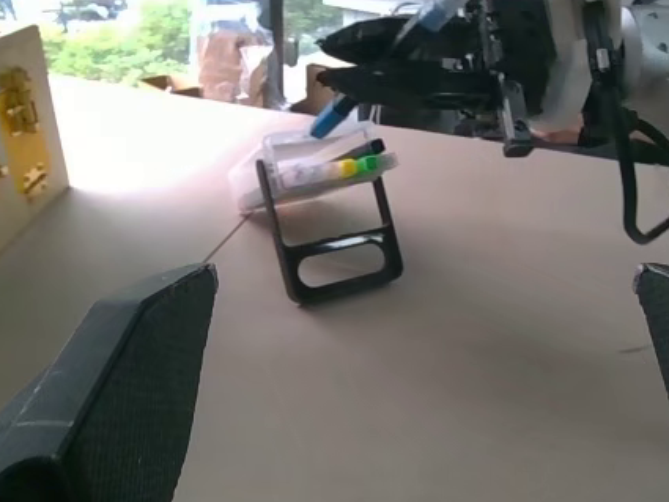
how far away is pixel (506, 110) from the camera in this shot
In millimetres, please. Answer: Estimated at 292 millimetres.
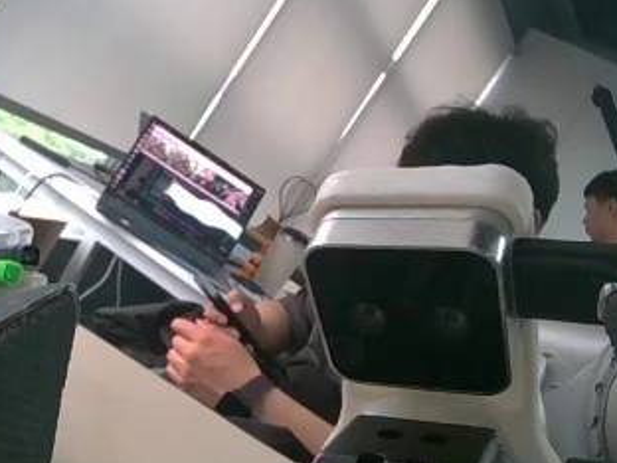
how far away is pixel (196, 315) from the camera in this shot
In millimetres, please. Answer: Estimated at 1036 millimetres.
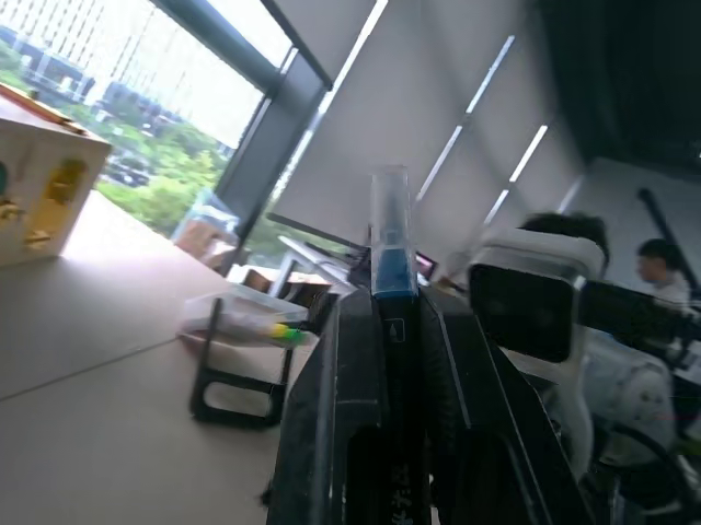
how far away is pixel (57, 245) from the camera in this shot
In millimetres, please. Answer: Estimated at 421 millimetres.
